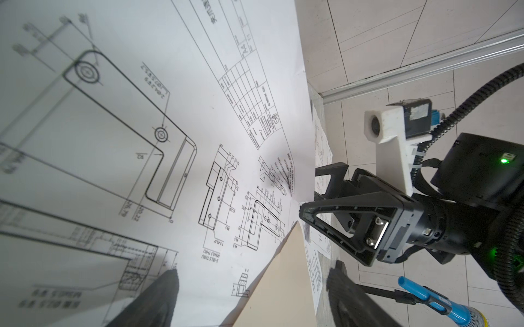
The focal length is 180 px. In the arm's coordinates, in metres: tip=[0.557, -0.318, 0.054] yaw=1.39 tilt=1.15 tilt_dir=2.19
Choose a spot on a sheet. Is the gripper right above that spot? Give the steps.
Sheet: at (157, 159)
Going straight down, the gripper lands at: (199, 269)
Error right in the image ~ -0.037 m
Error up in the image ~ 0.057 m
Image right, in the arm's axes = (cos(yaw), sin(yaw)) = (cos(1.39), sin(1.39)) = (0.180, 0.984)
Image up, in the arm's axes = (-sin(yaw), cos(yaw)) = (-0.984, 0.180)
Move = error right * image right + error up * image up = -0.037 * (0.180, 0.984) + 0.057 * (-0.984, 0.180) = (-0.063, -0.026) m
Target = tip + move = (0.557, -0.318) + (-0.063, -0.026) = (0.494, -0.344) m
Length of the move = sqrt((-0.063)**2 + (-0.026)**2) = 0.068 m
Lined up (within 0.02 m)? 0.068 >= 0.02, so no
